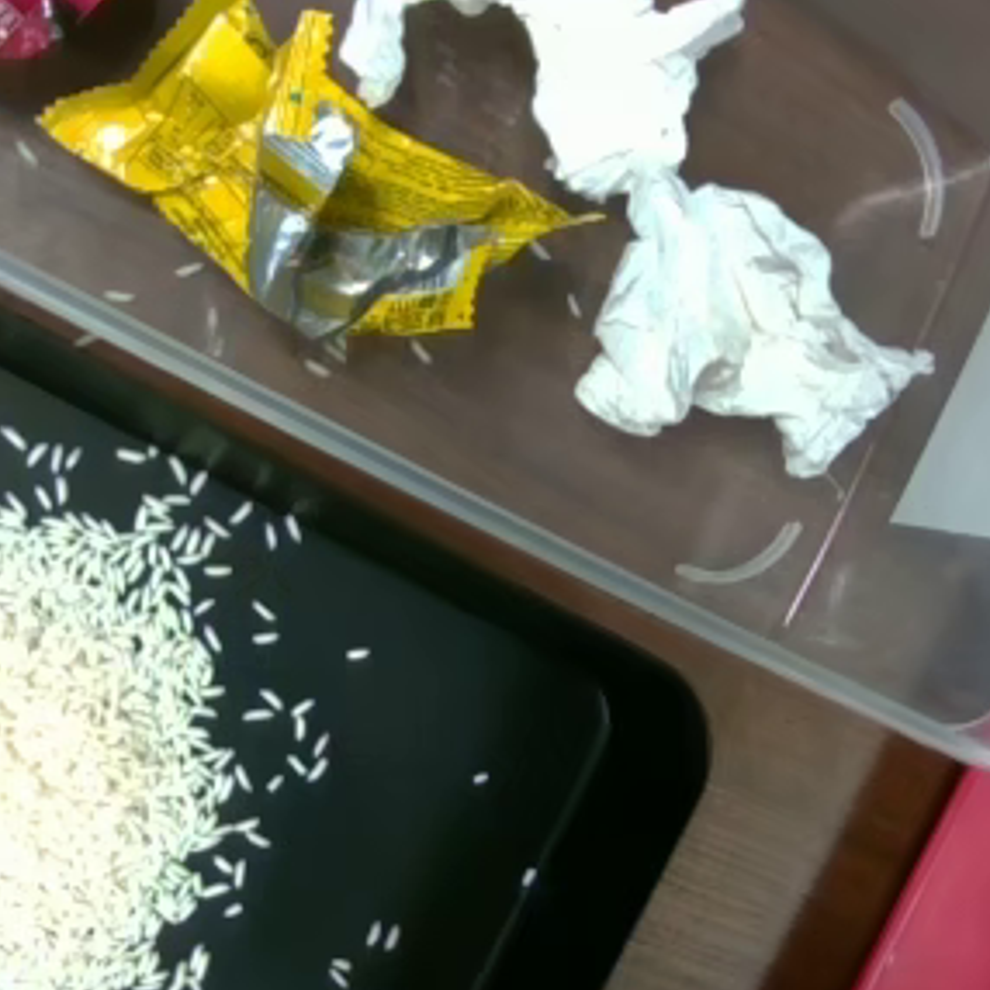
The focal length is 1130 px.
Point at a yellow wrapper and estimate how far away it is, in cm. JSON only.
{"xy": [354, 223], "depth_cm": 24.2}
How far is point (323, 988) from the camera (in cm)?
28.2
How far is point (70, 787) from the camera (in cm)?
26.0
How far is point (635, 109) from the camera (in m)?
0.26
